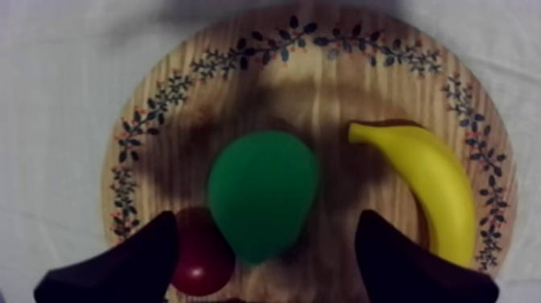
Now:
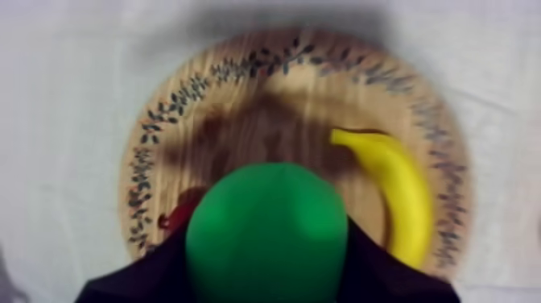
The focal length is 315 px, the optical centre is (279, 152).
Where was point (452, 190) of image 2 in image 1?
[493, 183]
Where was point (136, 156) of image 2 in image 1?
[116, 178]
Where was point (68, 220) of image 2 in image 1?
[55, 253]
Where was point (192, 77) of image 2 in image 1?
[171, 77]
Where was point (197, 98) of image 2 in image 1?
[179, 101]
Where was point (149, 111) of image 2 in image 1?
[124, 123]
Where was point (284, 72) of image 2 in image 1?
[283, 59]
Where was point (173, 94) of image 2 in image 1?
[150, 100]
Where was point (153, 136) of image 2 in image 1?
[132, 152]
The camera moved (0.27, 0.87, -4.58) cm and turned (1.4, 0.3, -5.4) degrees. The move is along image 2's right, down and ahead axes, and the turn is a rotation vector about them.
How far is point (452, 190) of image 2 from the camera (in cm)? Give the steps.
In image 1: (493, 183)
Lens distortion: too large to triangulate
Estimated depth ≈ 22.5 cm
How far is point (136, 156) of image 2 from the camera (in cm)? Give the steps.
In image 1: (116, 178)
Lens distortion: too large to triangulate
Estimated depth ≈ 24.5 cm
